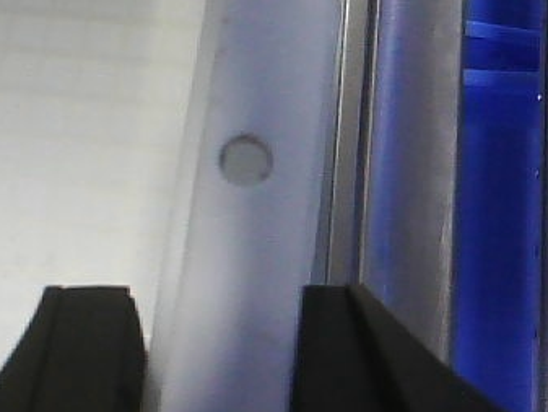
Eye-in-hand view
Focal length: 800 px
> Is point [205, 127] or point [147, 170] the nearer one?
Point [205, 127].
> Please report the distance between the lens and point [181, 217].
Approx. 3.8 in.
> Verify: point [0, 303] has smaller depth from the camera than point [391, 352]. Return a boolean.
False
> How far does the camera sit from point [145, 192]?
Approx. 12.4 in.
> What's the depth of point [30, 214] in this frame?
Approx. 12.3 in.
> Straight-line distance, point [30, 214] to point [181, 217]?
Approx. 9.1 in.
